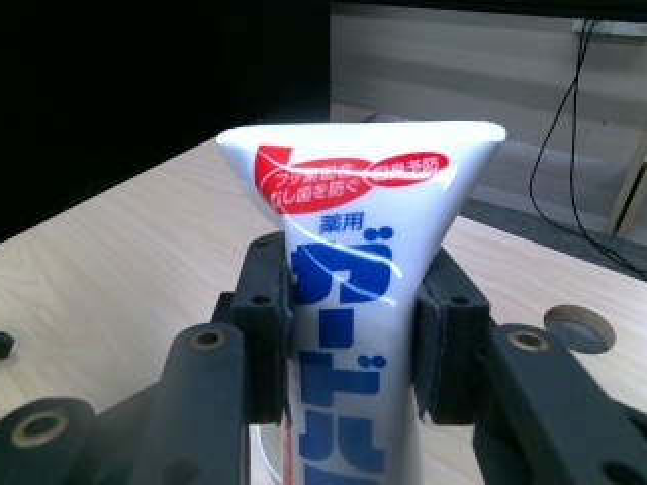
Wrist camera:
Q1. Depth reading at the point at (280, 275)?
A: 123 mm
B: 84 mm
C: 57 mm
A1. B

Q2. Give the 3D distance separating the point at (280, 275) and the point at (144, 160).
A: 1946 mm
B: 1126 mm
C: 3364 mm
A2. B

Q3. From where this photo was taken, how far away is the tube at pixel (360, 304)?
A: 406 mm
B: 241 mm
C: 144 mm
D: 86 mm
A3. D

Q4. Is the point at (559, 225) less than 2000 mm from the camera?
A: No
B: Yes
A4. B

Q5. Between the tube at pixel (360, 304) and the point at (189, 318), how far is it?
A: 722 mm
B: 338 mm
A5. B

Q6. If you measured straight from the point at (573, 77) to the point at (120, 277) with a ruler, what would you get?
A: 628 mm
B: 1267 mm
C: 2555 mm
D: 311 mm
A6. B

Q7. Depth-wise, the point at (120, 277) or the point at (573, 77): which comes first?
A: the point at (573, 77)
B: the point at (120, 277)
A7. B

